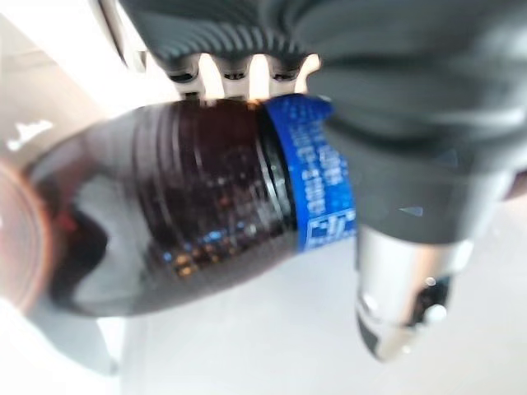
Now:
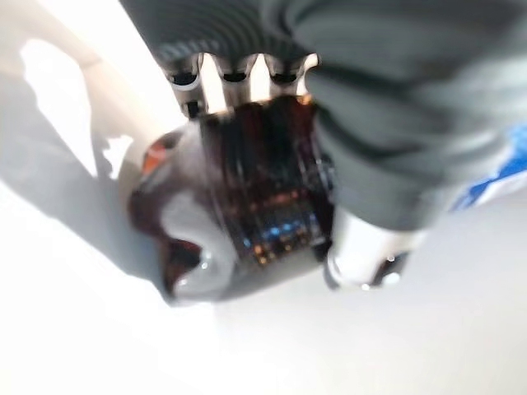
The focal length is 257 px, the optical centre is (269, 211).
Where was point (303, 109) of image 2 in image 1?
[248, 110]
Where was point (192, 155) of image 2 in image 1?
[114, 140]
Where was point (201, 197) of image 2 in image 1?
[118, 187]
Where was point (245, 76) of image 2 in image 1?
on the gripper
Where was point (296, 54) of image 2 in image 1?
on the gripper
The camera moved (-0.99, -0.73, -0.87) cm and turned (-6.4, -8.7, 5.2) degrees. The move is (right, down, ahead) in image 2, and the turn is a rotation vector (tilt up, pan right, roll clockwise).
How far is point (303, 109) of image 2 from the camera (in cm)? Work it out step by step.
In image 1: (248, 110)
Lens distortion: small
Without the rotation = (248, 110) rotated by (6.4, 8.7, -5.2) degrees = (276, 76)
Shift in y = 76 − 109 = -33 px
Pixels from centre = 76 − 211 = -135 px
Depth = (focal length × move down − pixels from centre × move ahead) ÷ shift = (257 × (-0.73) − (-135) × (-0.87)) ÷ (-33) = (-187.61 − 117.45) ÷ (-33) = -305.06 ÷ (-33) = 9.2 cm
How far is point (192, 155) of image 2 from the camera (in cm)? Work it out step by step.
In image 1: (114, 140)
Lens distortion: small
Without the rotation = (114, 140) rotated by (6.4, 8.7, -5.2) degrees = (152, 127)
Shift in x = 152 − 192 = -40 px
Pixels from centre = 152 − 269 = -117 px
Depth = (focal length × move right − pixels from centre × move ahead) ÷ shift = (257 × (-0.99) − (-117) × (-0.87)) ÷ (-40) = (-254.43 − 101.79) ÷ (-40) = -356.22 ÷ (-40) = 8.9 cm
